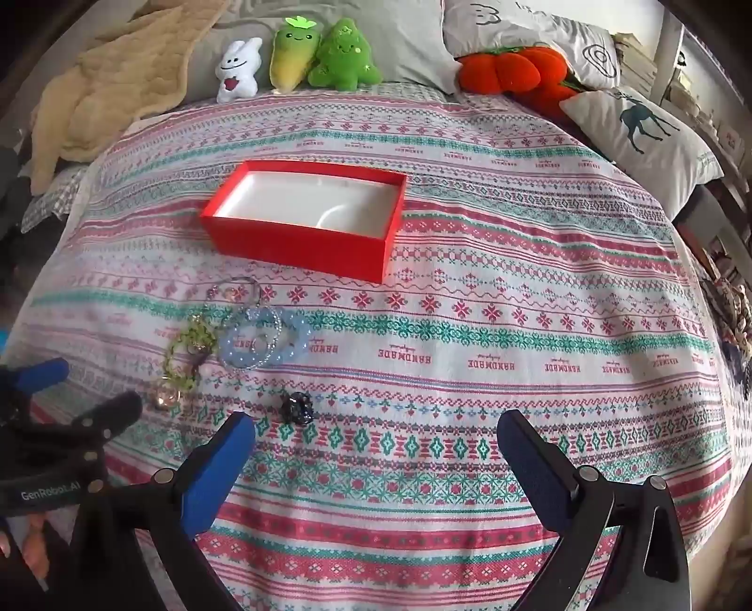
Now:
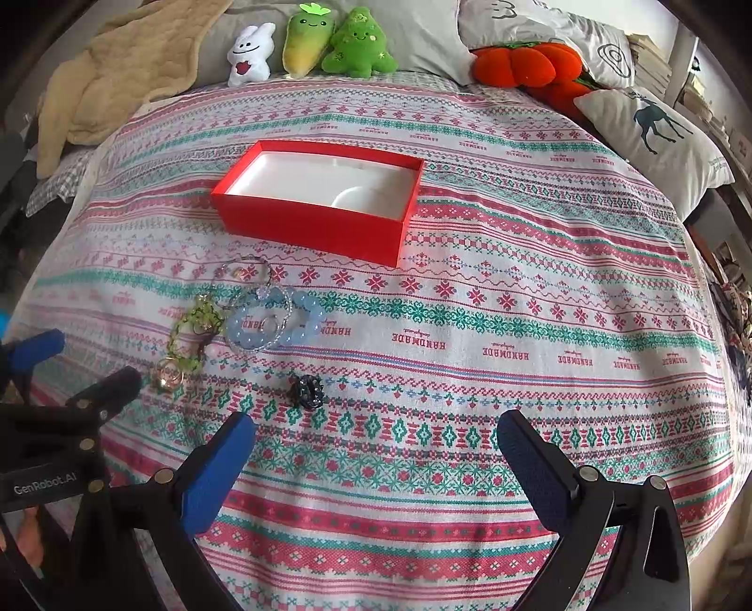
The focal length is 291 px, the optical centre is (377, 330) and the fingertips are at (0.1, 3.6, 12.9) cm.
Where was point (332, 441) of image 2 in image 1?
[323, 455]
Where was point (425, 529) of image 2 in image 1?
[416, 538]
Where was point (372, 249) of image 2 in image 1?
[357, 267]
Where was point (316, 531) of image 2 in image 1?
[310, 541]
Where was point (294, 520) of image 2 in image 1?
[289, 531]
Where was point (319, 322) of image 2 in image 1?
[307, 340]
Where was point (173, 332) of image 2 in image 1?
[168, 353]
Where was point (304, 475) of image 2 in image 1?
[297, 488]
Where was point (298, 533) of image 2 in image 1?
[293, 544]
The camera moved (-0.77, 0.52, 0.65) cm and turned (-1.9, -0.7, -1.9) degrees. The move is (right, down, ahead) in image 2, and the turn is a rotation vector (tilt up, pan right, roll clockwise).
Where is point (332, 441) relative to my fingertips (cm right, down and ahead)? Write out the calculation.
Match in image 1: (323, 455)
Lens distortion: small
With the camera's turn undone = (323, 455) rotated by (1.9, 0.7, 1.9) degrees = (323, 442)
Parallax in x = 323 − 332 = -9 px, too small to triangulate
Depth ≈ 17.6 cm
Right of the camera ≈ -2.9 cm
Down from the camera ≈ 7.2 cm
From the fingertips = (right, down, depth) − fingertips = (-2.9, 7.2, 17.6) − (0.1, 3.6, 12.9) = (-3.0, 3.6, 4.7) cm
If I closed now, would that point be between the fingertips? no
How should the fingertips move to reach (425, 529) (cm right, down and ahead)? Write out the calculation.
Match in image 1: (416, 538)
Lens distortion: too large to triangulate
Depth ≈ 15.0 cm
Right of the camera ≈ 3.0 cm
Down from the camera ≈ 12.6 cm
From the fingertips = (right, down, depth) − fingertips = (3.0, 12.6, 15.0) − (0.1, 3.6, 12.9) = (2.9, 9.0, 2.1) cm
If I closed now, would that point be between the fingertips? no
